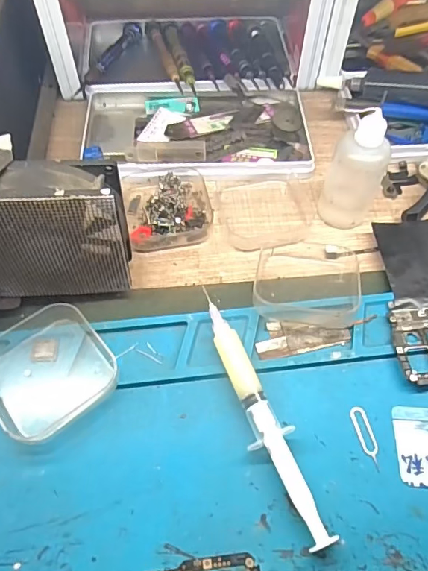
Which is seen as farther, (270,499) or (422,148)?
(422,148)

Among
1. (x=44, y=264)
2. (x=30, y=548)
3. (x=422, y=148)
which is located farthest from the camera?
(x=422, y=148)

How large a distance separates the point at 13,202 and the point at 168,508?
0.163 meters

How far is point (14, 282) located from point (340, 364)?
193mm

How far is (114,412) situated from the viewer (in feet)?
0.798

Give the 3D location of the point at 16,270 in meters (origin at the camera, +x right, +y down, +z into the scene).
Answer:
(-0.110, -0.008, 0.251)

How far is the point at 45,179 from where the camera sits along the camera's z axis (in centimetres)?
21.6

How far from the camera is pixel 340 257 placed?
304 millimetres

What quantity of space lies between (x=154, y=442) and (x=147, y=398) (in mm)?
24

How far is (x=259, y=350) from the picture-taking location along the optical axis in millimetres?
263

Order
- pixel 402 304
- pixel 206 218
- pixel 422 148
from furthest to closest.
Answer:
pixel 422 148 → pixel 206 218 → pixel 402 304

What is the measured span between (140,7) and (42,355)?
343 millimetres

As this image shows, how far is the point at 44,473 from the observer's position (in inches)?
8.88

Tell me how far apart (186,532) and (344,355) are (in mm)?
125

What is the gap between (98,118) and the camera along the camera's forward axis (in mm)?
373

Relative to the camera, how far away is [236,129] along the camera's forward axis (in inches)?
14.35

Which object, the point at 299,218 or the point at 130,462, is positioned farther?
the point at 299,218

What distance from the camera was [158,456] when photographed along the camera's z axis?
23.0cm

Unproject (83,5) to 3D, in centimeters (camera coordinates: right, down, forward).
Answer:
(-11.7, -25.1, 40.3)

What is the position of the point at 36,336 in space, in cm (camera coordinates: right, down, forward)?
(-10.3, 3.0, 26.0)

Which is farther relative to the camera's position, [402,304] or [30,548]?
[402,304]

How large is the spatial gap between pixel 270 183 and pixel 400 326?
14.3 centimetres

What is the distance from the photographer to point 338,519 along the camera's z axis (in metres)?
0.216
